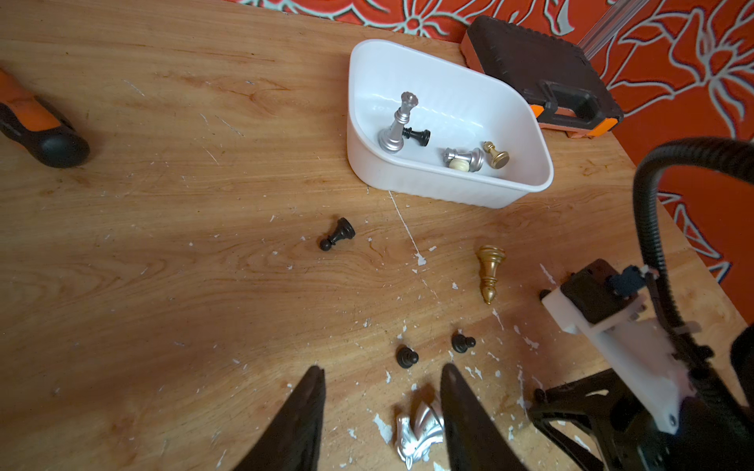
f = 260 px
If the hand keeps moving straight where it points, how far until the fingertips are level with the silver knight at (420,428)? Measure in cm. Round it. To be level with the silver knight at (420,428), the gripper must still advance 5 cm.
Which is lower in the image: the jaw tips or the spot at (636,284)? The jaw tips are lower in the image.
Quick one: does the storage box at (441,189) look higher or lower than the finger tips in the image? The storage box at (441,189) is higher in the image.
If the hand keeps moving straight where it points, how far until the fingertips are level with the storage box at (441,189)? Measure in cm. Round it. To be level with the storage box at (441,189), the gripper must still advance 21 cm.
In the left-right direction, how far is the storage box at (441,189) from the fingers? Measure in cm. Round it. Compared with the fingertips, the storage box at (441,189) sits off to the side by 6 cm to the right.
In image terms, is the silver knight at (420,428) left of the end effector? No
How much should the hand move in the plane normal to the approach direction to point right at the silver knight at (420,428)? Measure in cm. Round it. The in-plane displacement from the gripper axis to the silver knight at (420,428) amounts to 3 cm to the right and 13 cm down.
